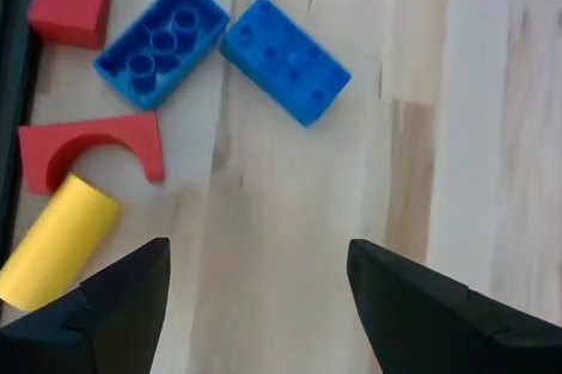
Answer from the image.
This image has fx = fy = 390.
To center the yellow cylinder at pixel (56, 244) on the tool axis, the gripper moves 3.3 inches left and 1.0 inches down.
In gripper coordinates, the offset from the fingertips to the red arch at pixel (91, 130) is 2.7 inches left, 0.8 inches up and 2.8 inches forward.
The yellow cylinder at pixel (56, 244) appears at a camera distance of 6.6 inches.
